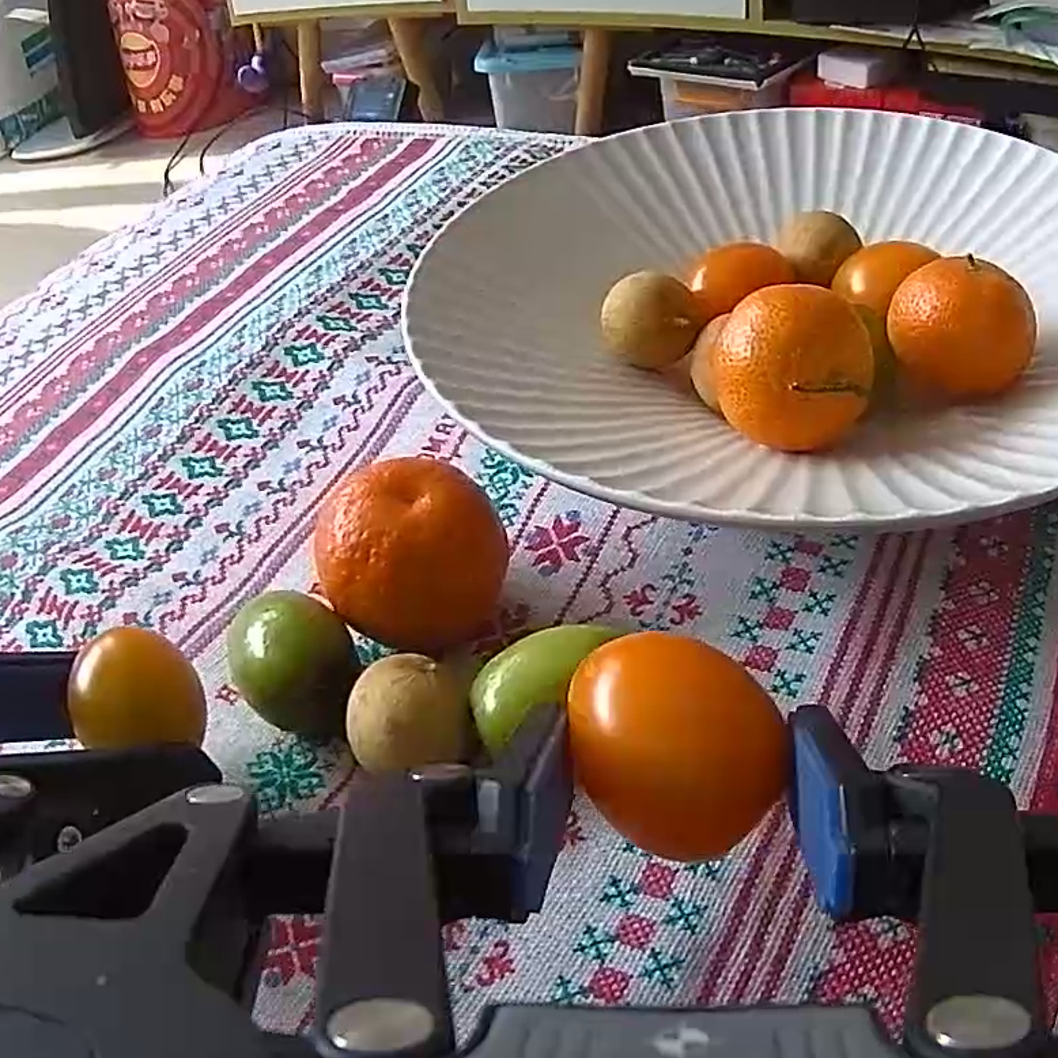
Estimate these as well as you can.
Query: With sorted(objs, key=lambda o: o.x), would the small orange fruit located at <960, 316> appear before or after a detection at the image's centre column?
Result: after
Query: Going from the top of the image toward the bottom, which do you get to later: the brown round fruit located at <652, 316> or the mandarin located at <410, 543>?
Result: the mandarin
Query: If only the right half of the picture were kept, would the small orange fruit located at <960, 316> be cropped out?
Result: no
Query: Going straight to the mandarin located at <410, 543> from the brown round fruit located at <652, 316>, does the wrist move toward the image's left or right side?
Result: left
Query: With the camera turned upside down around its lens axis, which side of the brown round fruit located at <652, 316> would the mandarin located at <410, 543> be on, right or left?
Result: right
